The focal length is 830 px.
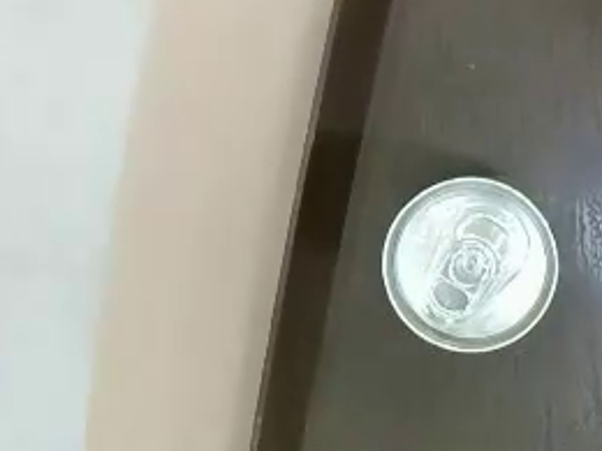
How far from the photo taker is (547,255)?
0.776 ft

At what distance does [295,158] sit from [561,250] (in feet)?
0.404

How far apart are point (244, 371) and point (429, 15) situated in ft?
0.595

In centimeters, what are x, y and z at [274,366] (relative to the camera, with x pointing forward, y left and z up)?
(36.0, 1.2, -6.1)

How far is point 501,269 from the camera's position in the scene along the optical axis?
23.8 cm

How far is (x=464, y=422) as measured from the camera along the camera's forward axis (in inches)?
14.29

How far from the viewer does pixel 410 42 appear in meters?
0.355

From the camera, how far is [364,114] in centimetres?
36.1

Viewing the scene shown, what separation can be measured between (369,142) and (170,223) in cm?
10.0

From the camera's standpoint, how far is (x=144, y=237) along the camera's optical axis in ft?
1.284

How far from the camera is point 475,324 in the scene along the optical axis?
9.49 inches

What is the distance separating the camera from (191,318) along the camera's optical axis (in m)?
0.390

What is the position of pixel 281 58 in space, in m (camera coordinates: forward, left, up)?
(0.369, 0.010, 0.074)

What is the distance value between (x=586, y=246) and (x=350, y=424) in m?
0.134

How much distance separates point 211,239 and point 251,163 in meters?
0.040

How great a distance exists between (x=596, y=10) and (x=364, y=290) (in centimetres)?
15.9

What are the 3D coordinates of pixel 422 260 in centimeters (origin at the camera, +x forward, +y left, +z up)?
(24.4, -3.5, -1.0)

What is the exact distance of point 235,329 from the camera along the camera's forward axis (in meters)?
0.385
